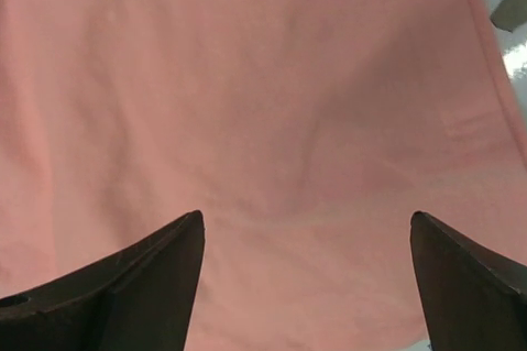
How much more must the gripper move forward for its fingers to be level with the pink cloth at pixel [277, 67]? approx. 3.1 inches
Where does the pink cloth at pixel [277, 67] sit laterally compared with the fingertips? left by 0.5 inches
